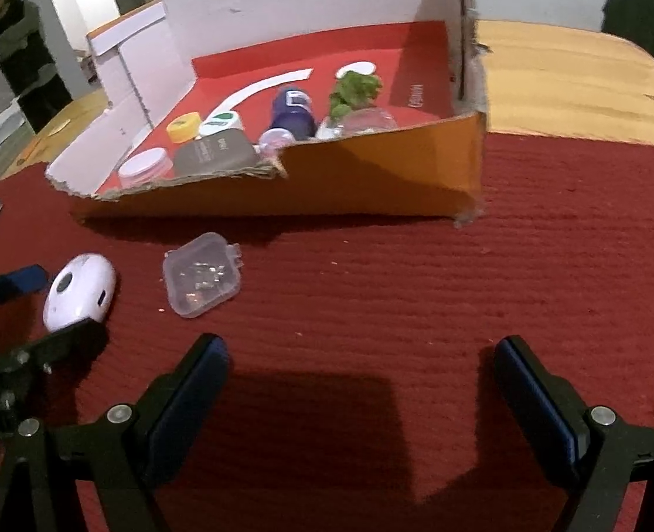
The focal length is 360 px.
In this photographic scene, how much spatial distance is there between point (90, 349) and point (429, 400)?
15.5 centimetres

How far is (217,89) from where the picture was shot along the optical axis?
1.013 feet

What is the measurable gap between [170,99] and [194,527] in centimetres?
34.9

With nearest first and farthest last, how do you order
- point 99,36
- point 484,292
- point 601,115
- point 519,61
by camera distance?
point 484,292 → point 601,115 → point 99,36 → point 519,61

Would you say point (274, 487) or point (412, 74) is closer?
point (274, 487)

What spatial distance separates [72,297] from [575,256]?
0.232 meters

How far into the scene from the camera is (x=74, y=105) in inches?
20.39

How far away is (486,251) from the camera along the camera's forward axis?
0.140m

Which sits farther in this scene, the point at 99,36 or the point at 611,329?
the point at 99,36

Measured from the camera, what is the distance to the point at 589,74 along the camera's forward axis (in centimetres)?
22.0

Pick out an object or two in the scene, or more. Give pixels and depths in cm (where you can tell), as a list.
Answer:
- case [79,291]: 14.9 cm
- cardboard tray [361,185]: 13.8 cm
- person [19,40]
- small clear plastic box [203,274]

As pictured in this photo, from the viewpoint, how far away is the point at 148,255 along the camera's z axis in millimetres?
188

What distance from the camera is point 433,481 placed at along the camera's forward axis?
0.313ft

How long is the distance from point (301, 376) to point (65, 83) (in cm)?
281.1

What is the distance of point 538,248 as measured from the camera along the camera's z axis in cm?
13.4

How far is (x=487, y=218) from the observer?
0.492 feet

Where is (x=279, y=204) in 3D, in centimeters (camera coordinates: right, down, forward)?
(-2.1, -2.7, 15.9)

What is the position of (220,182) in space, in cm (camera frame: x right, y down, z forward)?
(-4.2, -3.1, 13.3)
